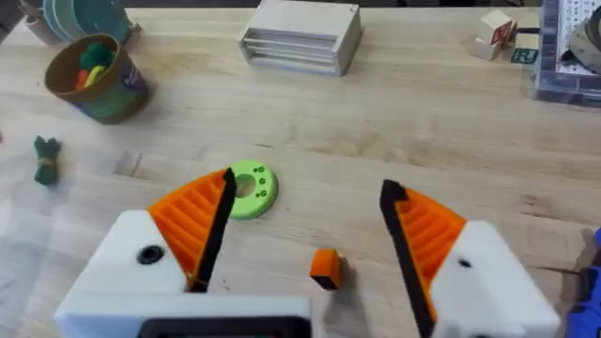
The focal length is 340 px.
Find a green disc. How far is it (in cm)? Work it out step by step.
Pixel: (255, 200)
Edges: (253, 217), (254, 161)
Apparent size = √((254 − 253)² + (217 − 161)²) = 56 px
Physical size ≈ 8.2 cm
Distance from the camera = focal length × physical size ÷ apparent size = 340 × 8.2 ÷ 56 = 49.8 cm
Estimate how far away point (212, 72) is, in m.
0.637
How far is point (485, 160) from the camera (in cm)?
44.4
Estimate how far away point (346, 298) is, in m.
0.402
